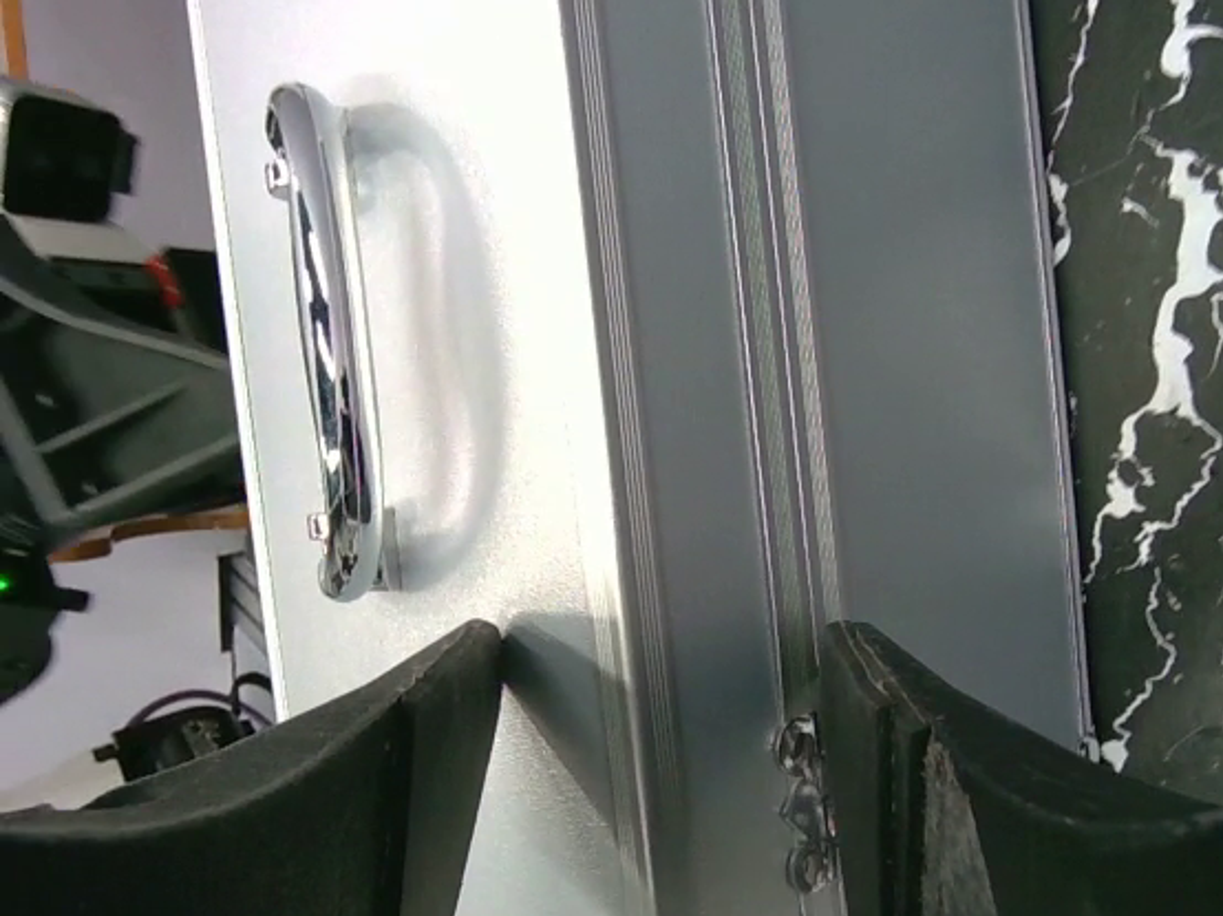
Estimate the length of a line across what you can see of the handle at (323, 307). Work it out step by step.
Physical size ≈ 9.0 cm
Edge pixels: (298, 85), (356, 596)
Size in pixels = sqrt((356 - 298)^2 + (596 - 85)^2) = 514 px
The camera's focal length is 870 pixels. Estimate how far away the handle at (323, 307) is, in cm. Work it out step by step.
Distance = focal length * physical size / size in pixels = 870 * 9.0 / 514 = 15.2 cm
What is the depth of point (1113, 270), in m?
0.22
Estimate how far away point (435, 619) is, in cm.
16.4
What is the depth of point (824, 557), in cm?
15.3
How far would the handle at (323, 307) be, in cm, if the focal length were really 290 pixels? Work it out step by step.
Distance = focal length * physical size / size in pixels = 290 * 9.0 / 514 = 5.1 cm
